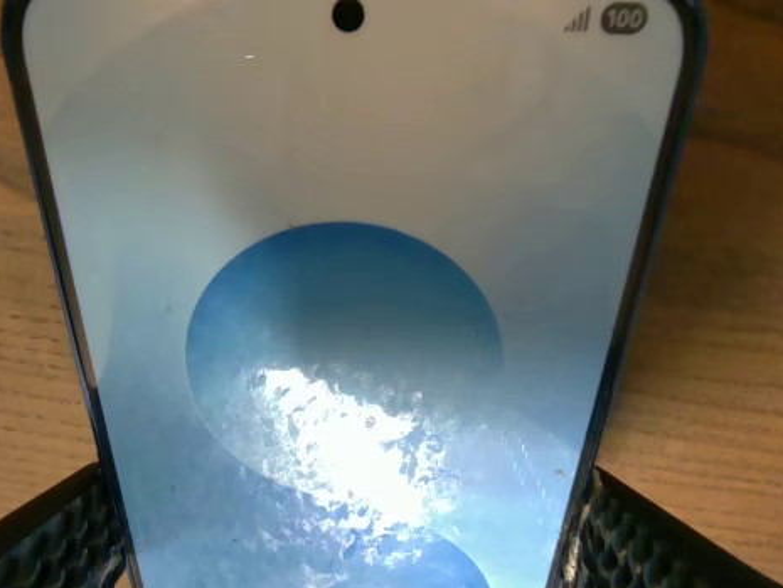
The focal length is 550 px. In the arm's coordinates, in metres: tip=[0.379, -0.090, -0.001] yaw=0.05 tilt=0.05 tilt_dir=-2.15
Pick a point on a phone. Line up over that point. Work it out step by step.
Phone: at (352, 177)
Spot straight below the gripper: (342, 497)
Gap right in the image ≈ 0.001 m
Gap up in the image ≈ 0.056 m
Image right, in the arm's axes = (cos(yaw), sin(yaw)) = (cos(0.05), sin(0.05)) = (0.999, 0.050)
Image up, in the arm's axes = (-sin(yaw), cos(yaw)) = (-0.050, 0.999)
Move = gap right × image right + gap up × image up = 0.001 × (0.999, 0.050) + 0.056 × (-0.050, 0.999) = (-0.002, 0.056) m
New position = tip + move = (0.379, -0.090) + (-0.002, 0.056) = (0.377, -0.034) m
Distance to move = √((-0.002)² + 0.056²) = 0.056 m
Lined up before moving (within 0.02 m)? 0.056 ≥ 0.02, so no
